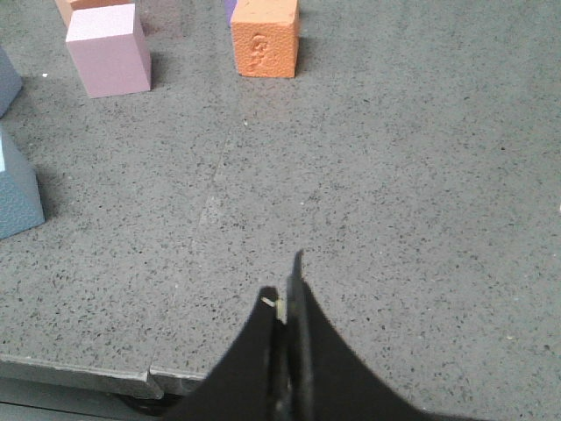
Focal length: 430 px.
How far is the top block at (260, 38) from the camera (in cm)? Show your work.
True size: about 6.3 cm
Edge pixels: (232, 38), (297, 38)
Apparent size = 297 - 232 = 65 px
Distance from the camera = focal length * true size / apparent size = 430 * 6.3 / 65 = 41.7 cm
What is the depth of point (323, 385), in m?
0.070
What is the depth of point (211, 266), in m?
0.303
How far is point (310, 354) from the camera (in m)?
0.079
